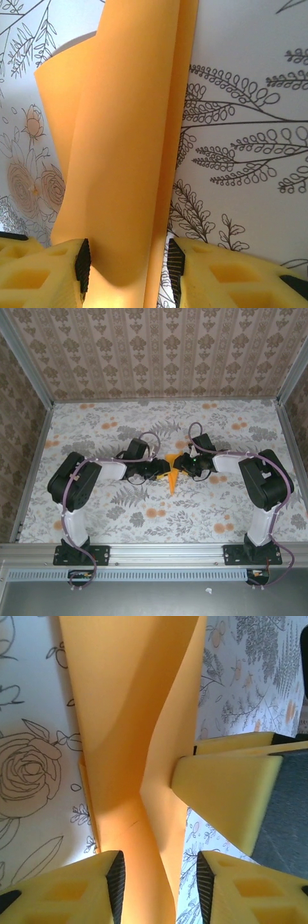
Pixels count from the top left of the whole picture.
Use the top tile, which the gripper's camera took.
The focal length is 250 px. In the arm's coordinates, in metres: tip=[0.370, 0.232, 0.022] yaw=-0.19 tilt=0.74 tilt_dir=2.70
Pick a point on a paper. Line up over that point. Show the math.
Paper: pixel (120, 128)
Going straight down, the gripper lands at: (130, 249)
Error right in the picture ≈ -0.001 m
Error up in the picture ≈ 0.046 m
Picture right, in the arm's axes = (cos(yaw), sin(yaw)) = (cos(-0.19), sin(-0.19)) = (0.982, -0.189)
Picture up, in the arm's axes = (-sin(yaw), cos(yaw)) = (0.189, 0.982)
Move = error right × picture right + error up × picture up = -0.001 × (0.982, -0.189) + 0.046 × (0.189, 0.982) = (0.008, 0.045) m
Goal = tip + move = (0.370, 0.232) + (0.008, 0.045) = (0.378, 0.277) m
Distance to move = √(0.008² + 0.045²) = 0.046 m
Lined up to begin with (within 0.02 m)? 0.046 ≥ 0.02, so no
